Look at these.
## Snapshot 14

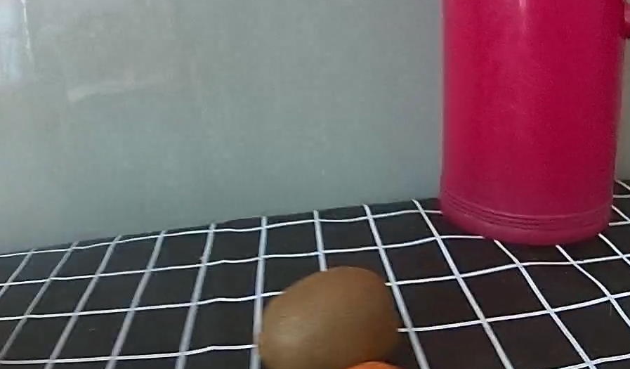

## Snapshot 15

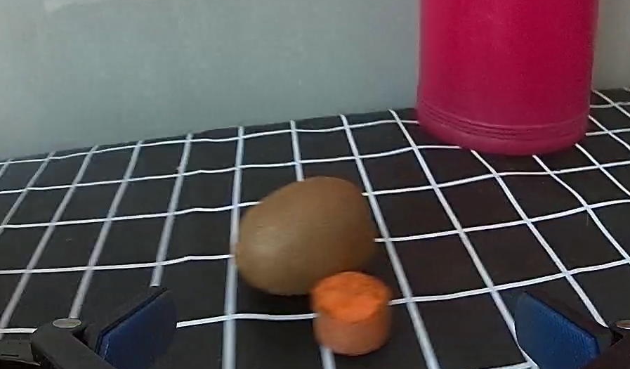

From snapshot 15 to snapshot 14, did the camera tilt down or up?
up
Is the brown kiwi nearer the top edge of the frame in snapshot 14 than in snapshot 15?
no
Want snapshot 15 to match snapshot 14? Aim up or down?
up
